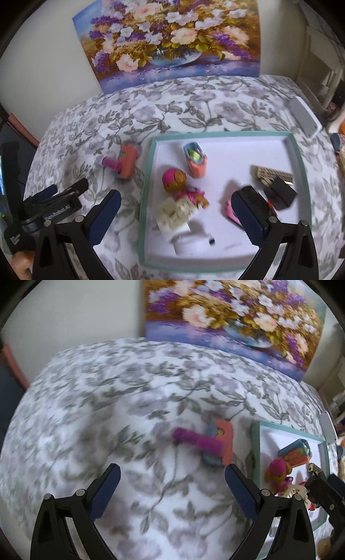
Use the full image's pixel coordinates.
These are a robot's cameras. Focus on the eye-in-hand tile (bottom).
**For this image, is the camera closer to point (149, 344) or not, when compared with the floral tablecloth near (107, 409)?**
no

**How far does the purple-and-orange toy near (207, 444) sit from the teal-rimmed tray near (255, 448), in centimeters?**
8.6

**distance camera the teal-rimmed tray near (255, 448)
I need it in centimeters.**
17.8

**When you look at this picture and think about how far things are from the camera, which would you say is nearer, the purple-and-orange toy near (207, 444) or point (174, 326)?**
purple-and-orange toy near (207, 444)

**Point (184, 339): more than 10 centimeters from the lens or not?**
yes

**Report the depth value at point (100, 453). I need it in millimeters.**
187

